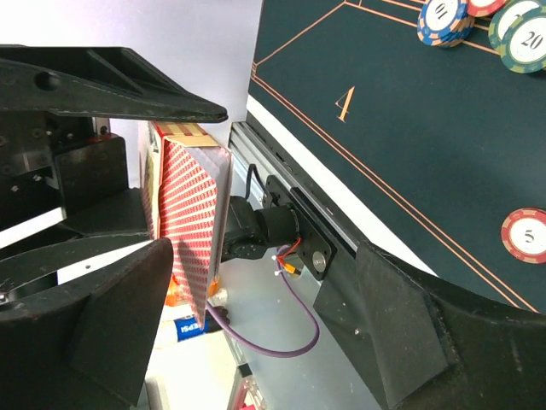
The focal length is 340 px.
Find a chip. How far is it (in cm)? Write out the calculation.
Location: (524, 226)
Opposite edges: (523, 208), (523, 260)
Span in the image = 260 - 208 = 52 px
Actual span: about 4.0 cm
Distance from the camera = focal length * actual span / span in the image = 340 * 4.0 / 52 = 26.2 cm
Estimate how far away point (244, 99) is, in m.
0.67
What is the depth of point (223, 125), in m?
0.72
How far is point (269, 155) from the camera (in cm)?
60.2
